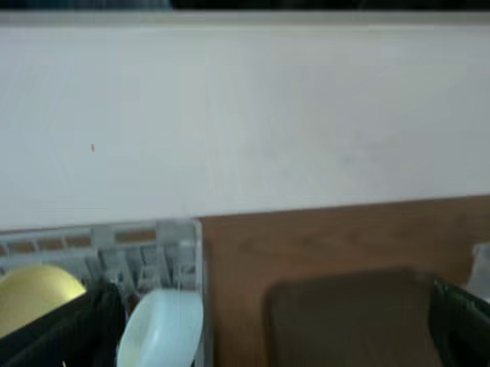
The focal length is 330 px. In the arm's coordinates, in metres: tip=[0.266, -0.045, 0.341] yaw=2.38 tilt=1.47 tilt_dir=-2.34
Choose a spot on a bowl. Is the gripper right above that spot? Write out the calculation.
Bowl: pixel (164, 326)
Spot straight below the gripper: below the picture
Gap right in the picture: about -0.102 m
Gap up in the picture: about 0.147 m
Picture right, in the arm's axes = (cos(yaw), sin(yaw)) = (cos(2.38), sin(2.38)) = (-0.724, 0.690)
Picture up, in the arm's axes = (-sin(yaw), cos(yaw)) = (-0.690, -0.724)
Move = gap right * picture right + gap up * picture up = -0.102 * (-0.724, 0.690) + 0.147 * (-0.690, -0.724) = (-0.028, -0.177) m
Target = tip + move = (0.266, -0.045) + (-0.028, -0.177) = (0.238, -0.222) m
Distance to move = sqrt((-0.028)^2 + (-0.177)^2) = 0.179 m
Lined up (within 0.02 m)? 0.179 >= 0.02, so no
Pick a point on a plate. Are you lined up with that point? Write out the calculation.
Plate: pixel (10, 312)
Spot straight below the gripper: below the picture
Gap right in the picture: about -0.246 m
Gap up in the picture: about 0.140 m
Picture right, in the arm's axes = (cos(yaw), sin(yaw)) = (cos(2.38), sin(2.38)) = (-0.724, 0.690)
Picture up, in the arm's axes = (-sin(yaw), cos(yaw)) = (-0.690, -0.724)
Move = gap right * picture right + gap up * picture up = -0.246 * (-0.724, 0.690) + 0.140 * (-0.690, -0.724) = (0.082, -0.271) m
Target = tip + move = (0.266, -0.045) + (0.082, -0.271) = (0.348, -0.316) m
Distance to move = sqrt(0.082^2 + (-0.271)^2) = 0.283 m
Lined up (within 0.02 m)? 0.283 >= 0.02, so no
